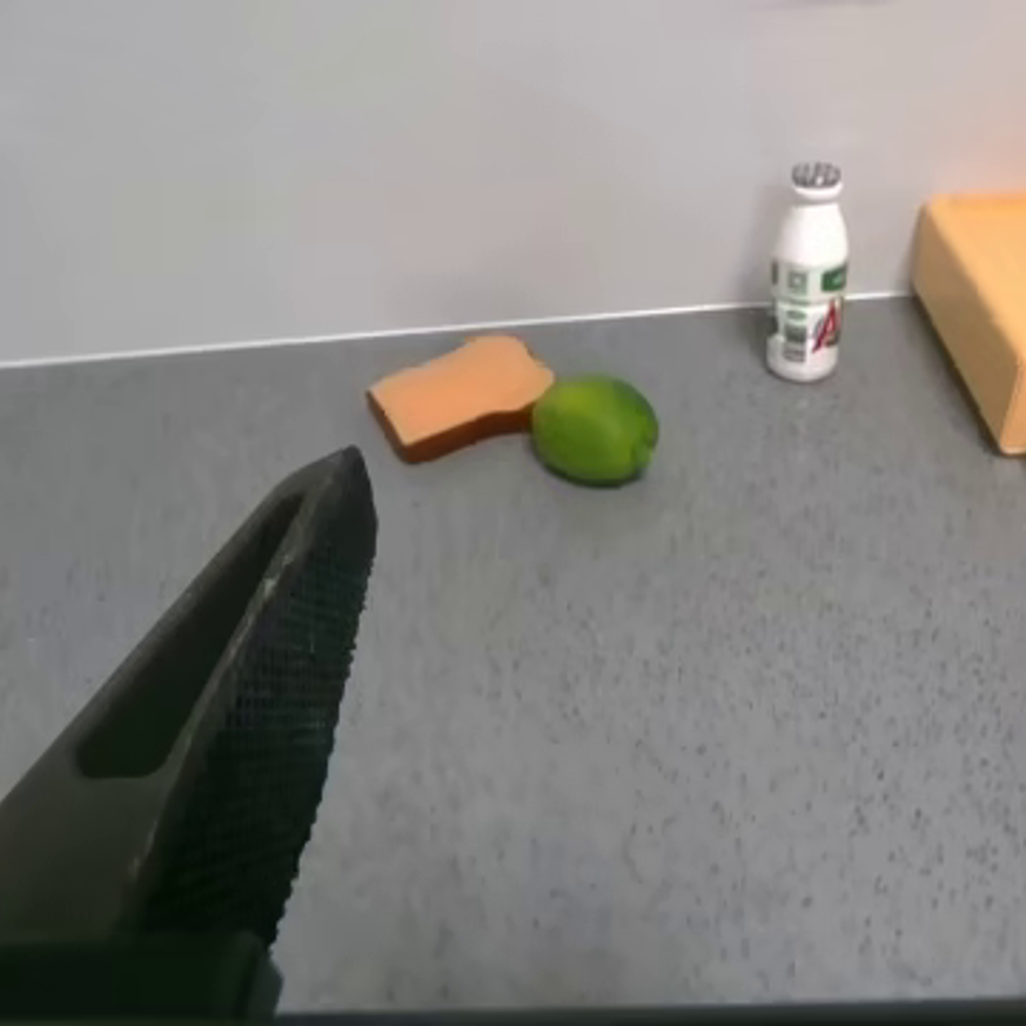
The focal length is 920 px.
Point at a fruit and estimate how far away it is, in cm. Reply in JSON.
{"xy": [591, 414], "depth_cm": 55.1}
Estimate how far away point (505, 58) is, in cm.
59.9
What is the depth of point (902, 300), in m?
0.723
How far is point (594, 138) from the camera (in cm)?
63.6
